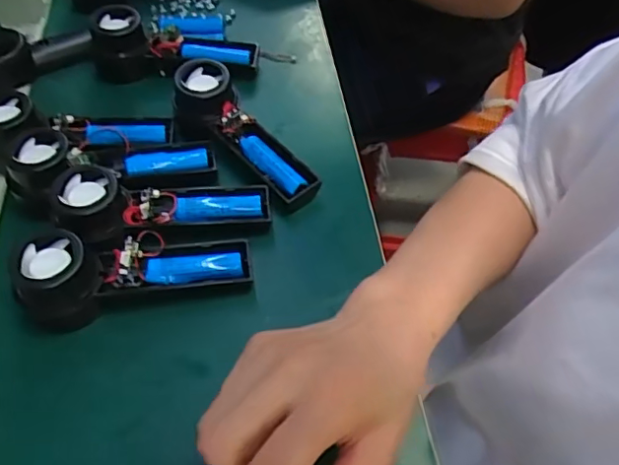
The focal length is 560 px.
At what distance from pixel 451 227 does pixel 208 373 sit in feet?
0.618

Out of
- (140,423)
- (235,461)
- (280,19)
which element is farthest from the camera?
(280,19)

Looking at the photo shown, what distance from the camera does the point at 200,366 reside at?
380 mm

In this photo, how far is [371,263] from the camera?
41.5 cm

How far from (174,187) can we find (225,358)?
0.491ft

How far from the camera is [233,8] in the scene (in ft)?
2.063

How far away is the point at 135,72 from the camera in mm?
561

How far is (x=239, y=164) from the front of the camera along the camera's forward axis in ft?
1.542

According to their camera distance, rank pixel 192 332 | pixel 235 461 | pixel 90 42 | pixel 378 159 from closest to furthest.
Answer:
pixel 235 461, pixel 192 332, pixel 90 42, pixel 378 159

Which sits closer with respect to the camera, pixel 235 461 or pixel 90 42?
pixel 235 461

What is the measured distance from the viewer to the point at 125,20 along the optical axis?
1.786 ft

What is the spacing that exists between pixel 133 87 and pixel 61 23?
16.5cm

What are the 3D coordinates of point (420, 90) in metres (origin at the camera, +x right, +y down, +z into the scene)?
(0.153, -0.197, 0.775)

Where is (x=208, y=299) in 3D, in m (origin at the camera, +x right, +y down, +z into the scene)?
(-0.073, 0.049, 0.407)

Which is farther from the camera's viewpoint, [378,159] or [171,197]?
[378,159]

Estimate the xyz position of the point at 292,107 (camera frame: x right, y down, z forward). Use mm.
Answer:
(-16, -119, 534)

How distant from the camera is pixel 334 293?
41.1 cm

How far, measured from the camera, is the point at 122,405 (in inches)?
14.26

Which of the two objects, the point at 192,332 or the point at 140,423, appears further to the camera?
the point at 192,332

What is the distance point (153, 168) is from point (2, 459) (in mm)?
232

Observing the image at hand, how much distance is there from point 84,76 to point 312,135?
244 millimetres

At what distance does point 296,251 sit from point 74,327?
0.169m

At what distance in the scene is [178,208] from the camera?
43.5 cm
